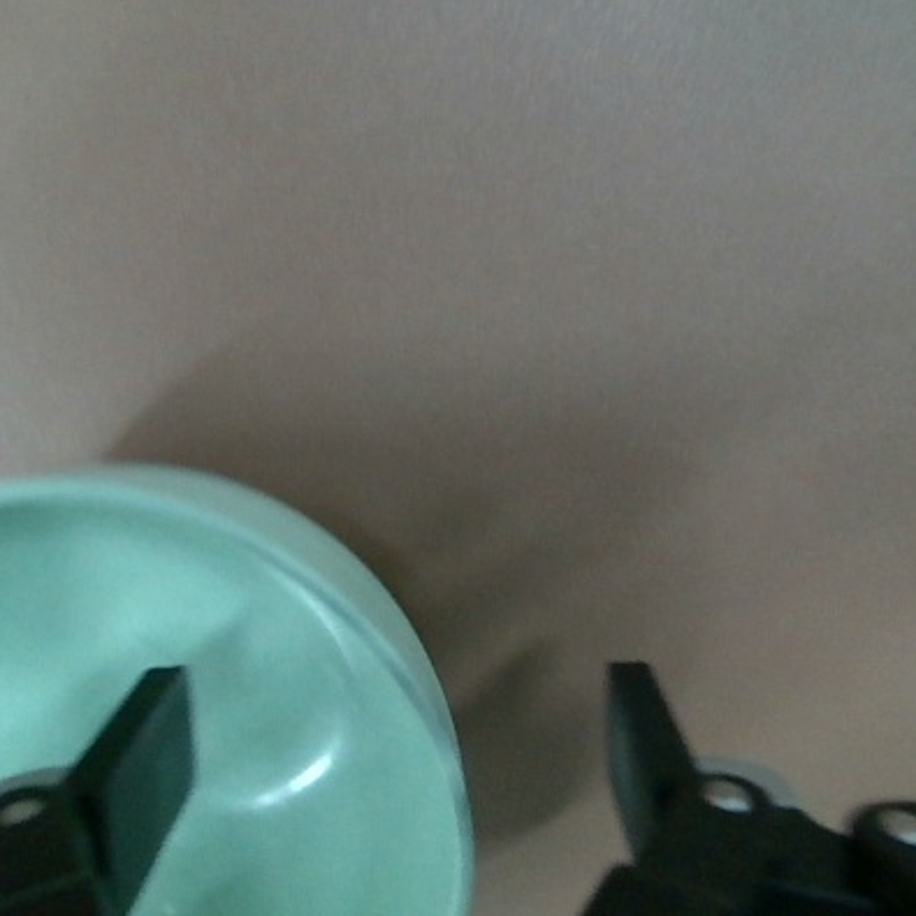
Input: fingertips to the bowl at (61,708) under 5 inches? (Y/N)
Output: Y
